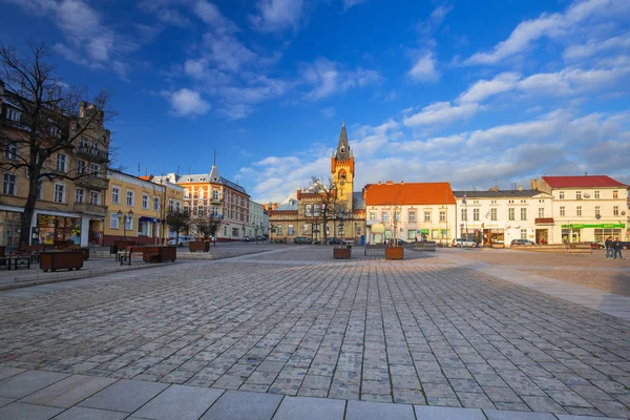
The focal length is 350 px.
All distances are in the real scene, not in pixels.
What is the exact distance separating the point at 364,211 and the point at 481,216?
65.4 ft

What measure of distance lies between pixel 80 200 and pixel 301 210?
137 feet

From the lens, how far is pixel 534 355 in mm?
4422

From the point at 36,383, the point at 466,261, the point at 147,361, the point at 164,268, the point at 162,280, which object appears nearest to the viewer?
the point at 36,383

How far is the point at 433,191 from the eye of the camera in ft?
211

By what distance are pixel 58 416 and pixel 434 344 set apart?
167 inches

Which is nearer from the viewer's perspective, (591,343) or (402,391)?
(402,391)

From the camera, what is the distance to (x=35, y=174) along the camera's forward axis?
17.8m

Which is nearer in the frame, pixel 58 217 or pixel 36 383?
pixel 36 383

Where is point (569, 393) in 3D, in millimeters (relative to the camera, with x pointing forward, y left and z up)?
(3344, -2435, -1752)

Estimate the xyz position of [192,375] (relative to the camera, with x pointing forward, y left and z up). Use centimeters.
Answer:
(370, 129, -175)

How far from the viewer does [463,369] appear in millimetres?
3951

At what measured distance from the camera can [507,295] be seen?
29.6 ft

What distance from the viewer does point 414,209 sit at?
6241 centimetres

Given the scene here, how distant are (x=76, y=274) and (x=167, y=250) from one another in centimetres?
625

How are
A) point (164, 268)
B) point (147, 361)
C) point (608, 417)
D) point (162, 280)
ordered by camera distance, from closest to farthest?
1. point (608, 417)
2. point (147, 361)
3. point (162, 280)
4. point (164, 268)

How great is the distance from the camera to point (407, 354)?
4445mm

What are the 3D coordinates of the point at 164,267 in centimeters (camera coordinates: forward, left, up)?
(1600, 690, -262)

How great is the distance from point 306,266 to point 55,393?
1431 cm

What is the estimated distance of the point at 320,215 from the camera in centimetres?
6738

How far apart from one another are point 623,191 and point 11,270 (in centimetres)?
7518

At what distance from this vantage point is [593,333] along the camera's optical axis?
5449 mm

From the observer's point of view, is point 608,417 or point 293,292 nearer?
point 608,417
